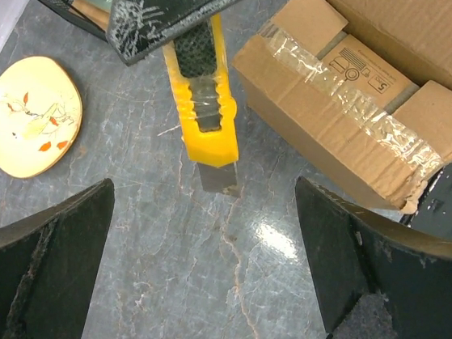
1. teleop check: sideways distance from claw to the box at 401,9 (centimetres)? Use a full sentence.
Measured sideways from the fingers, the position of the box at 401,9 is 16.6 cm to the right.
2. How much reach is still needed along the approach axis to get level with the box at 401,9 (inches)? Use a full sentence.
The along-axis distance from the fingertips to the box at 401,9 works out to 7.0 in.
